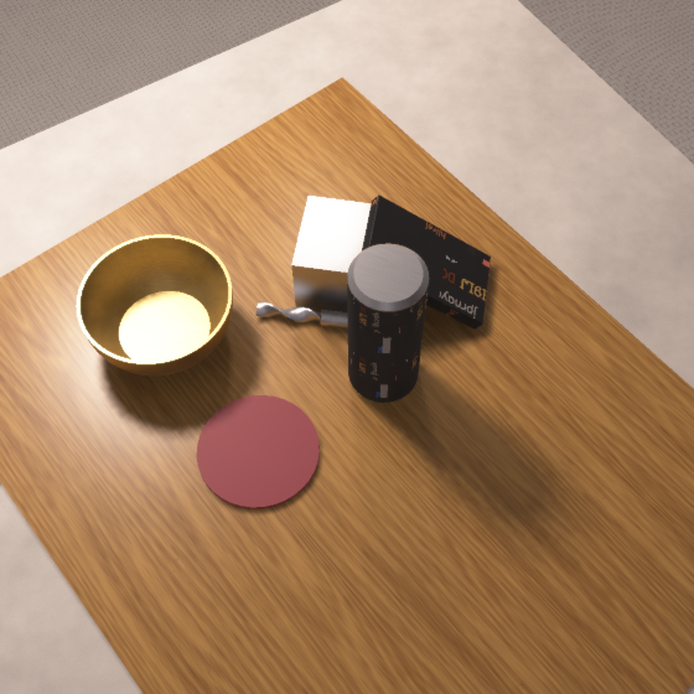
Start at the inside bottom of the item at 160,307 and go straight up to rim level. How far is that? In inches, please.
2
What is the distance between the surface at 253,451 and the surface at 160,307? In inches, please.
6
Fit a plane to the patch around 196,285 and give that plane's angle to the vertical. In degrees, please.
41
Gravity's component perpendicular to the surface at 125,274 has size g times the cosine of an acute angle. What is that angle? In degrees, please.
64
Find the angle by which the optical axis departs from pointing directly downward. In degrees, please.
31
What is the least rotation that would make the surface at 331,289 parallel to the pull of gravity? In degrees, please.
0
